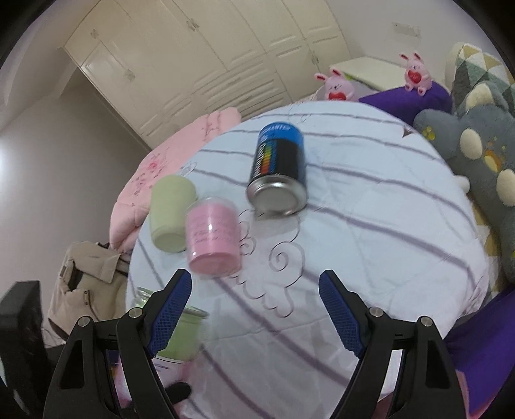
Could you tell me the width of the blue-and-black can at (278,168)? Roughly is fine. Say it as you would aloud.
Six centimetres
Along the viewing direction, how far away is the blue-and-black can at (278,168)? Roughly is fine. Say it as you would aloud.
Eighteen centimetres
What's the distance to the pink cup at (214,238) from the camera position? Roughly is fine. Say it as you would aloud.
Nineteen centimetres
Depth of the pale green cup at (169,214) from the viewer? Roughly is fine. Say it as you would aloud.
Twenty-five centimetres
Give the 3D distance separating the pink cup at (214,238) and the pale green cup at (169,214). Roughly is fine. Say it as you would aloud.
Ten centimetres
